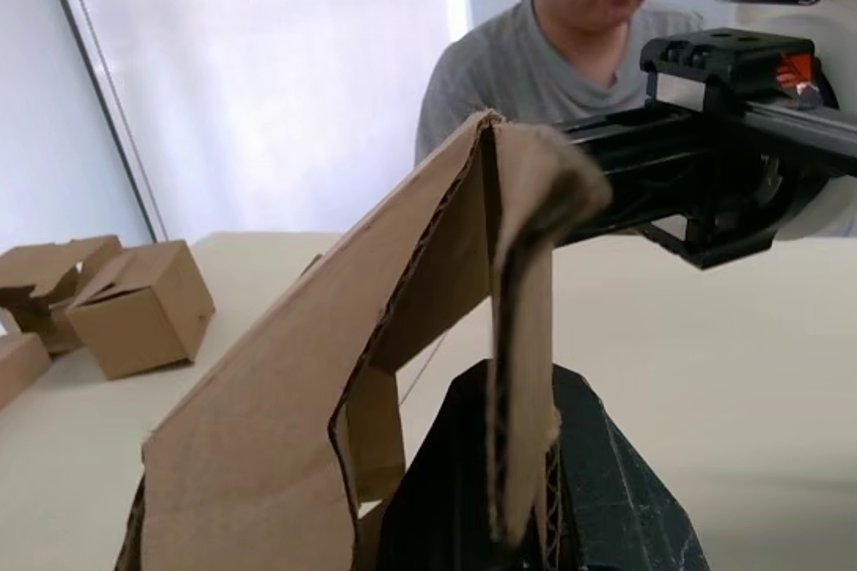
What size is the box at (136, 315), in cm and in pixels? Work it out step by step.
Physical span ≈ 12.2 cm
Opposite edges: (84, 342), (203, 283)
Span in the image = √((203 − 84)² + (342 − 283)²) = 133 px
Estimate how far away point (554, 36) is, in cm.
80.1
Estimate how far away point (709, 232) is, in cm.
17.1
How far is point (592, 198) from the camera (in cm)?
6.4
